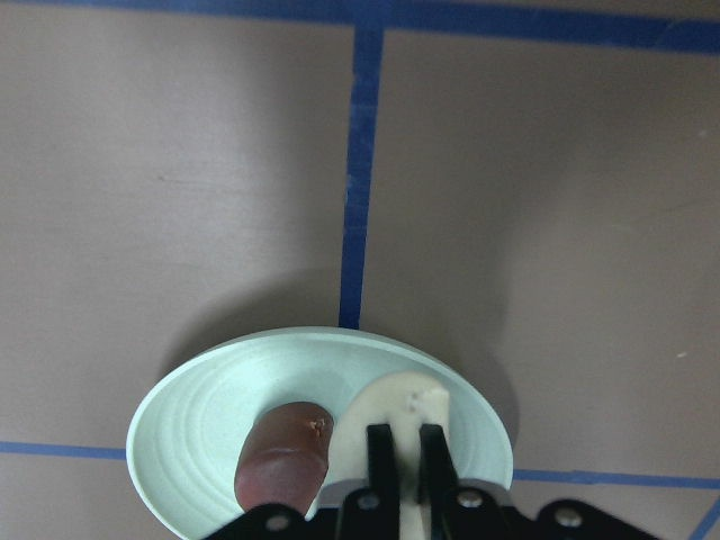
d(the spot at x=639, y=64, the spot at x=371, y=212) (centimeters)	11.0
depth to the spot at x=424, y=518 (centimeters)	13.1
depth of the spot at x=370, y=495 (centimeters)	11.9
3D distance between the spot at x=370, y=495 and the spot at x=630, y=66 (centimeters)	16.2
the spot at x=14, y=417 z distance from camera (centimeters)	30.6
